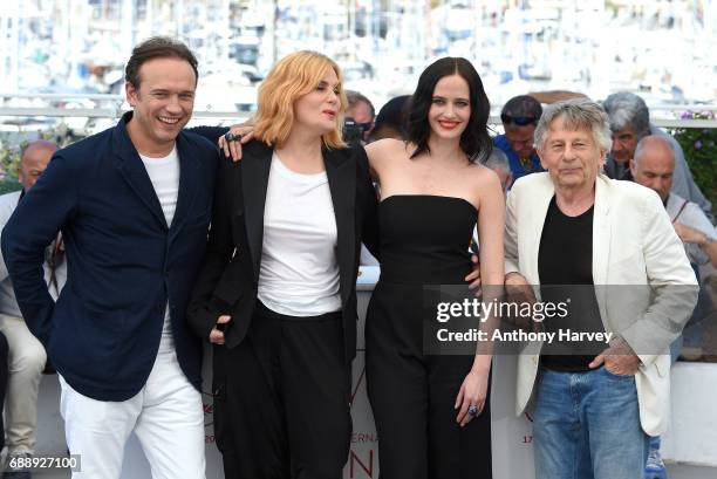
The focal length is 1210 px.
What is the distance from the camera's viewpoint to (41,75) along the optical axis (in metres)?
10.6

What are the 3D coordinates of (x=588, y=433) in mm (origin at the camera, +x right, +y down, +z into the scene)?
(815, 688, 4293)

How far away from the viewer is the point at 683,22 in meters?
10.0

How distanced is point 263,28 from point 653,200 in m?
6.74

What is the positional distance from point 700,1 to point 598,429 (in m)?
6.57

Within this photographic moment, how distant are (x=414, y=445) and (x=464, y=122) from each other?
3.79 ft

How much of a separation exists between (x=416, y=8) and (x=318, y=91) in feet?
22.5

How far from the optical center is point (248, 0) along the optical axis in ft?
34.4

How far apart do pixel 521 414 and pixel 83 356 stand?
1664mm

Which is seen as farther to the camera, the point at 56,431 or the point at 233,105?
the point at 233,105

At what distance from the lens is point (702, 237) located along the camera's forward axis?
5.86 m

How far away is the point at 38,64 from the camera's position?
34.8 feet

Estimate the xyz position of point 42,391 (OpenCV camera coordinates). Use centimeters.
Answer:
(-158, 76, 607)

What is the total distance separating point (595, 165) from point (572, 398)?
829 millimetres

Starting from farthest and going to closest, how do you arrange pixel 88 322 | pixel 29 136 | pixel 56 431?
pixel 29 136, pixel 56 431, pixel 88 322

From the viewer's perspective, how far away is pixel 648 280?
14.1ft

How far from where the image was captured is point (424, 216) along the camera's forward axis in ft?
13.8

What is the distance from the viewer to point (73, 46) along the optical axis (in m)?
10.9

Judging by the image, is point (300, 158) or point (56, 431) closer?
point (300, 158)

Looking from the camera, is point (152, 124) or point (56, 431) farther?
point (56, 431)

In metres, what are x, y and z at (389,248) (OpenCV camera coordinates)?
(0.11, 0.03, 4.30)

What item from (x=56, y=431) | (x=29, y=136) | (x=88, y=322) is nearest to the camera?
(x=88, y=322)

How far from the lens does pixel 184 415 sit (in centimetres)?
411
